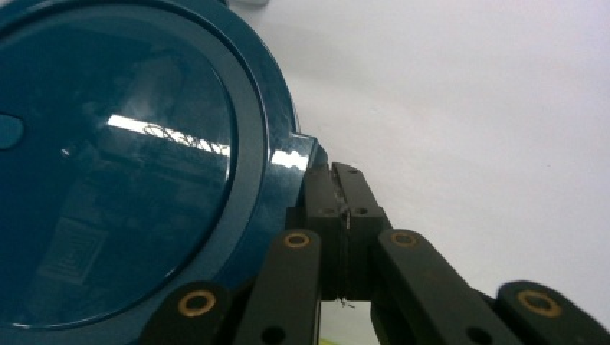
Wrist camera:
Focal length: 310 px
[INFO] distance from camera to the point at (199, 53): 0.098 m.
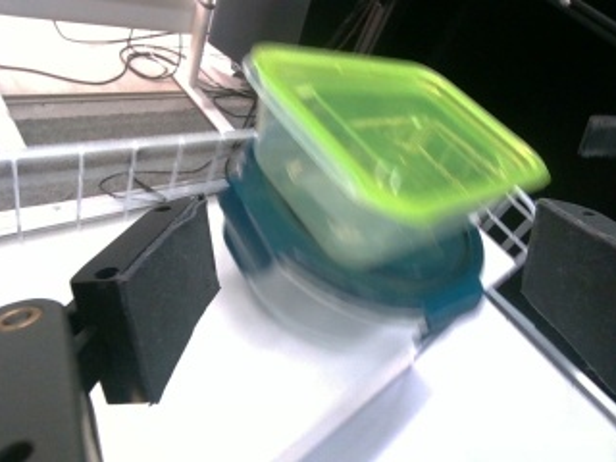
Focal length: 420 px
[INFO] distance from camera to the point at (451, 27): 1.242 m.
